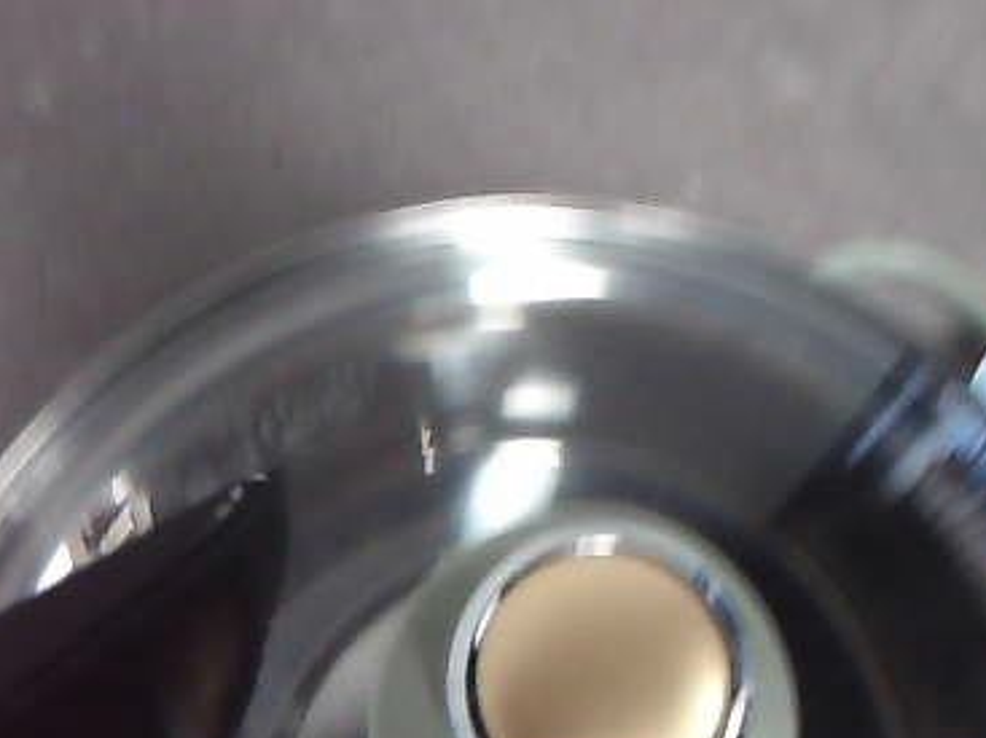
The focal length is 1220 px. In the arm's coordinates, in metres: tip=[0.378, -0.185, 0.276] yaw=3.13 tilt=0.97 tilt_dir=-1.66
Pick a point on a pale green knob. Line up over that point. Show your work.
Pale green knob: at (597, 699)
Going straight down, the gripper lands at: (608, 730)
Offset right in the image ≈ -0.001 m
Offset up in the image ≈ 0.005 m
Image right, in the arm's axes = (cos(yaw), sin(yaw)) = (cos(3.13), sin(3.13)) = (-1.000, 0.012)
Image up, in the arm's axes = (-sin(yaw), cos(yaw)) = (-0.012, -1.000)
Move = offset right × image right + offset up × image up = -0.001 × (-1.000, 0.012) + 0.005 × (-0.012, -1.000) = (0.001, -0.005) m
Target = tip + move = (0.378, -0.185) + (0.001, -0.005) = (0.379, -0.190) m
Distance to move = √(0.001² + (-0.005)²) = 0.005 m
Lined up to begin with (within 0.02 m)? 0.005 < 0.02, so yes
